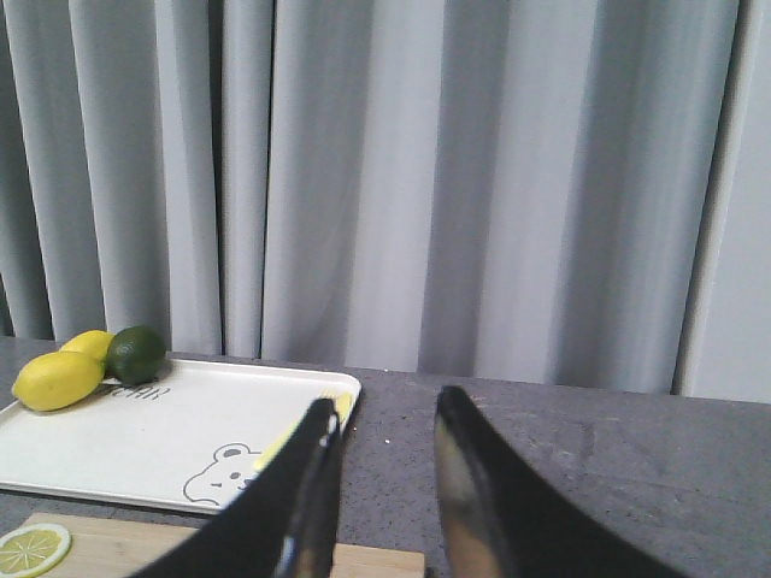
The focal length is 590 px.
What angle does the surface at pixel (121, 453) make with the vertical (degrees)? 89 degrees
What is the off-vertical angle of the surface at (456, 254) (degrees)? 2 degrees
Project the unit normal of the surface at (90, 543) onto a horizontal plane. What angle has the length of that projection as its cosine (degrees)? 89 degrees
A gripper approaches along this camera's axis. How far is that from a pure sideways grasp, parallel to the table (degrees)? 19 degrees
